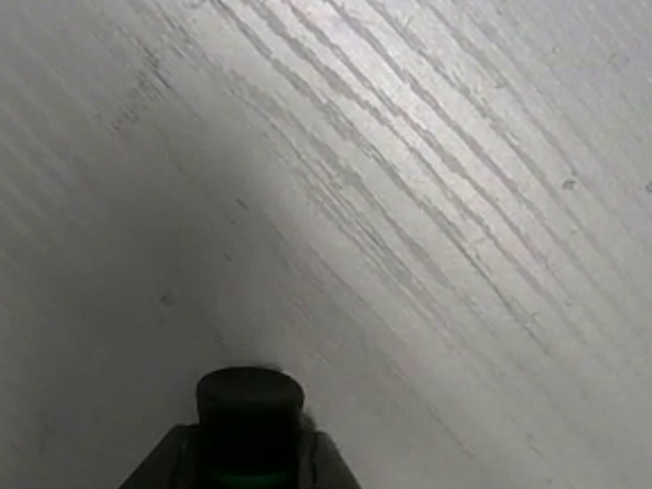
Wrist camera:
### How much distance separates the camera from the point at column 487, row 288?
It's roughly 14.8 cm from the lens.

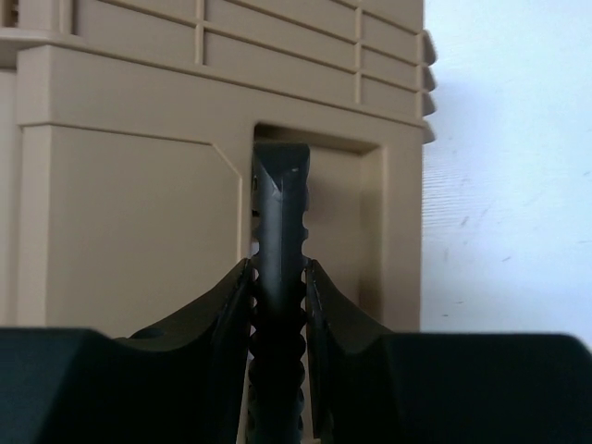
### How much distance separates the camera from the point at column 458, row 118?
It's roughly 42.1 cm from the lens.

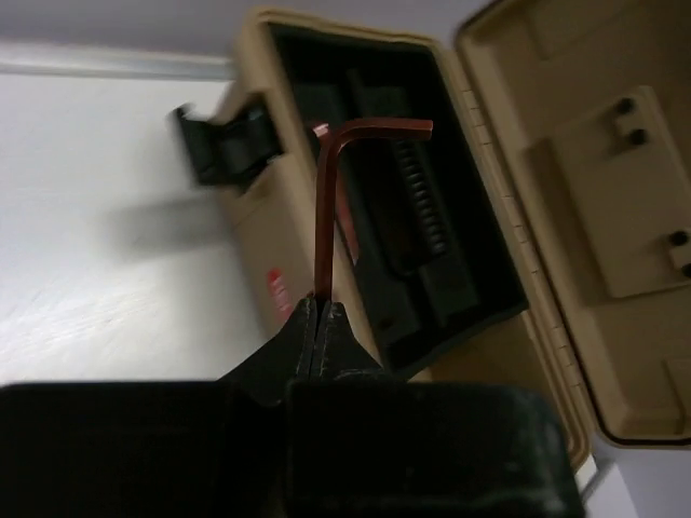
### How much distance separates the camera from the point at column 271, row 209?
It's roughly 33.6 cm from the lens.

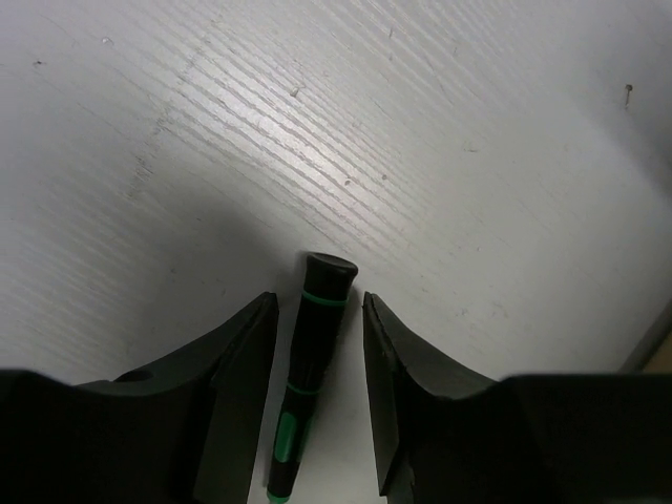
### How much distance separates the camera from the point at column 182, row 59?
It's roughly 12.7 cm from the lens.

